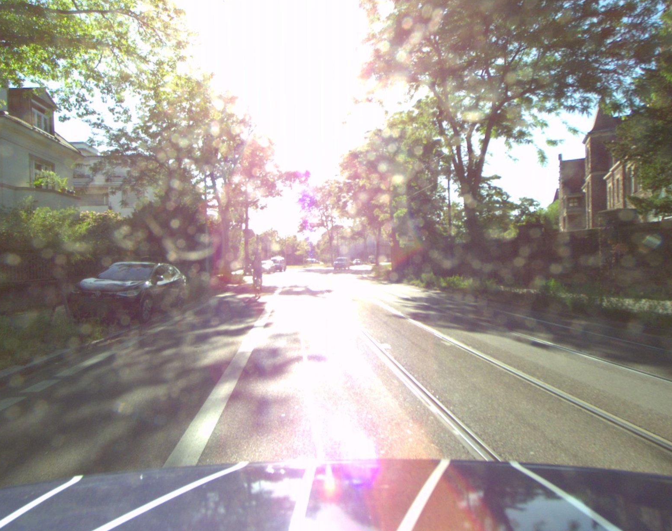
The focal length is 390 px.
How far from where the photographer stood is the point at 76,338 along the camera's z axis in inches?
295

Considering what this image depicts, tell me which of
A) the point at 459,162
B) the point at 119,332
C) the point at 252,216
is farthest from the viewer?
the point at 252,216

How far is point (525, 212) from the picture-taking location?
7873 centimetres

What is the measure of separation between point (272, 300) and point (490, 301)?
8.27 m

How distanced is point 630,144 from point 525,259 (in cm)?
573

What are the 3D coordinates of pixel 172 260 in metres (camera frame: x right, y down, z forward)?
(-11.53, -0.33, 26.77)

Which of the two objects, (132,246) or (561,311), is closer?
(561,311)

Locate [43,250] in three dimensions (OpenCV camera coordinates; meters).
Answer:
(-10.59, -0.56, 13.50)

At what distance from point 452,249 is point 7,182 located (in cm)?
2447

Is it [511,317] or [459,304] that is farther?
[459,304]

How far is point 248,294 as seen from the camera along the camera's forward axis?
19.4 m

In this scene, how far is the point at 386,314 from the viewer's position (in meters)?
11.5

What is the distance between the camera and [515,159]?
19.2 meters

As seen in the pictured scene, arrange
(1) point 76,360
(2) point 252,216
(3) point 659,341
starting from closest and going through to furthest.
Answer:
(1) point 76,360
(3) point 659,341
(2) point 252,216

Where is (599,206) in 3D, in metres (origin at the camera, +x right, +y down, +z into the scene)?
(36.74, -8.34, 57.47)

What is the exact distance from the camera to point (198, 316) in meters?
12.1

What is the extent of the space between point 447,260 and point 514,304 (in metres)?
14.8

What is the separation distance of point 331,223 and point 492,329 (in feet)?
211

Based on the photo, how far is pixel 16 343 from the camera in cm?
645

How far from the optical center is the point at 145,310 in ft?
32.9

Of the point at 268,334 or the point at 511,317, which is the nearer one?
the point at 268,334

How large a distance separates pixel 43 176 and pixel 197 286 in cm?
1137

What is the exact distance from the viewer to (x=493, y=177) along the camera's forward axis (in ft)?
146
